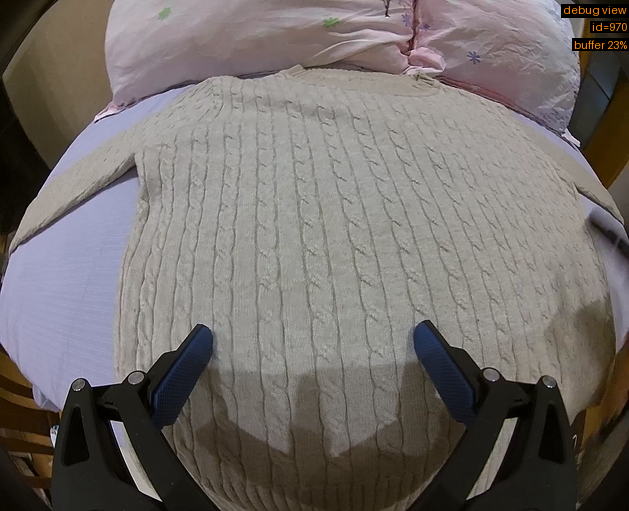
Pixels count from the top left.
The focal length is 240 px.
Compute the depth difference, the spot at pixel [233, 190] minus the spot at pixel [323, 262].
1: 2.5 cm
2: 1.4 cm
1
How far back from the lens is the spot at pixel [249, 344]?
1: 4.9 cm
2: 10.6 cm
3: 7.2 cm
2
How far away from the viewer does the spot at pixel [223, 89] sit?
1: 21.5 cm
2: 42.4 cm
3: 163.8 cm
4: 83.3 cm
1
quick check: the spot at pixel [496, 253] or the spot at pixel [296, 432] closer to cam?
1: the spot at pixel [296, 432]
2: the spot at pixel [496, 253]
1
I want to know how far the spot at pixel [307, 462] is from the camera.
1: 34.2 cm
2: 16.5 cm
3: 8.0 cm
3
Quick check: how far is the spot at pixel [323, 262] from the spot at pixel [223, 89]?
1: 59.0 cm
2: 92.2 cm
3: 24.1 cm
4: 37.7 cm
3
